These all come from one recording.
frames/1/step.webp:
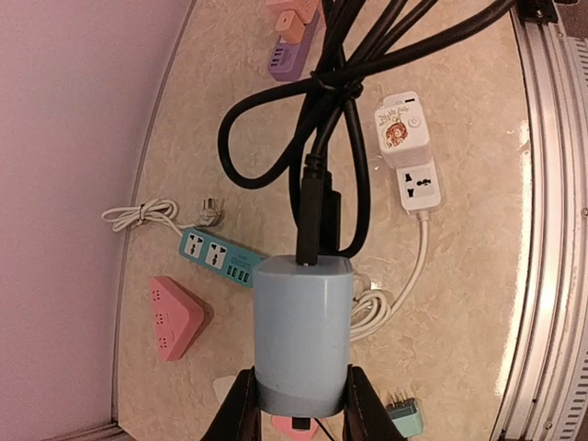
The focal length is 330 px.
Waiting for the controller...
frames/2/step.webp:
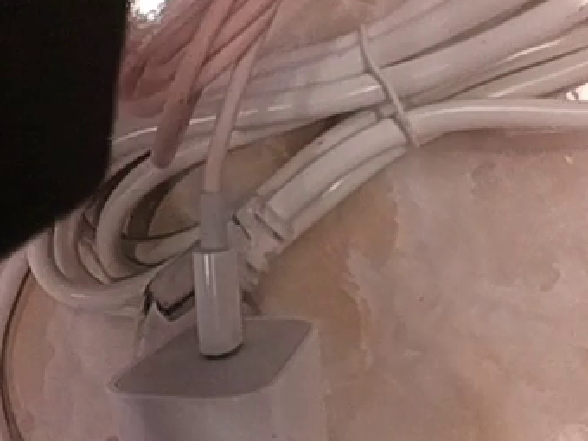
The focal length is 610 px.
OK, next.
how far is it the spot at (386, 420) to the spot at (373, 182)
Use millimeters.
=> 62 mm
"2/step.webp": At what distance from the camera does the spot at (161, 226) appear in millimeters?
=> 165 mm
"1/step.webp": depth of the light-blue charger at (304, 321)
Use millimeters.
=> 79 mm
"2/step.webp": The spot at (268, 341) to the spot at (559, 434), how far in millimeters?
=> 93 mm
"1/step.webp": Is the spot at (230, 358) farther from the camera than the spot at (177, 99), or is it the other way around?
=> the spot at (177, 99)
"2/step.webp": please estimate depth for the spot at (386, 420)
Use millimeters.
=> 154 mm
